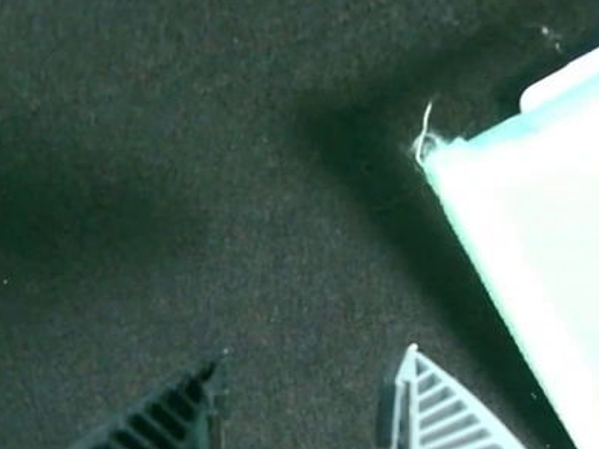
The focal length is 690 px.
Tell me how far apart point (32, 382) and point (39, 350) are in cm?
1.1

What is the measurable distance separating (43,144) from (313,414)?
112 mm

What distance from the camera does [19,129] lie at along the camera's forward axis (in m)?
0.202

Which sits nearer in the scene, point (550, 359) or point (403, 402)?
point (403, 402)

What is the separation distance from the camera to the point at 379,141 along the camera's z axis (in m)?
0.193

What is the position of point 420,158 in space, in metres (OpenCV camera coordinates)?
(0.033, -0.018, 0.192)

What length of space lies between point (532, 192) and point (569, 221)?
12mm

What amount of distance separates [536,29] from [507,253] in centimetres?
5.8

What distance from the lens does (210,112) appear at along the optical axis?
0.196 meters

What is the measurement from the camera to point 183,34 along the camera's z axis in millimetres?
194

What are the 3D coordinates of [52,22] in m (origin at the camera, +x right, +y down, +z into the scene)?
(-0.069, -0.056, 0.197)

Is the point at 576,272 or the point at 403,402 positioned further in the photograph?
the point at 576,272

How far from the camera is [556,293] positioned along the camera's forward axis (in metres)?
0.191

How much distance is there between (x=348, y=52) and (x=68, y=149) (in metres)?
0.084

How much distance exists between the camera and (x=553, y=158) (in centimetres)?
18.6

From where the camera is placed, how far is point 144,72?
0.644ft

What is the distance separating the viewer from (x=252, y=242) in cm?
20.0

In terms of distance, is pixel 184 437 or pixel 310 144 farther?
pixel 310 144

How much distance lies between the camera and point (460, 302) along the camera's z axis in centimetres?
19.7

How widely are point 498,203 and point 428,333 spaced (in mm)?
42

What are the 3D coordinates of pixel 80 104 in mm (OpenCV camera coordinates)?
(-62, -34, 199)
